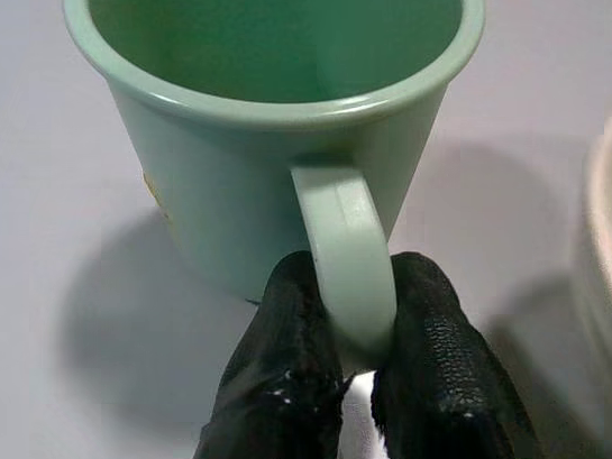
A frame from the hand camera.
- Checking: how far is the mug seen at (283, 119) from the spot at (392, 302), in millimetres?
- 33 millimetres
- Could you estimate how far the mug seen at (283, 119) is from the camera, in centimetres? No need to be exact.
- 7 centimetres
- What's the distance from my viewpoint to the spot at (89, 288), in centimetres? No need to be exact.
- 16 centimetres
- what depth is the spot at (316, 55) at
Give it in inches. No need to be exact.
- 6 inches
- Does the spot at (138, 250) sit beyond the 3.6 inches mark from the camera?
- yep
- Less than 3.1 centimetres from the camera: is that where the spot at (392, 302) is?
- nope
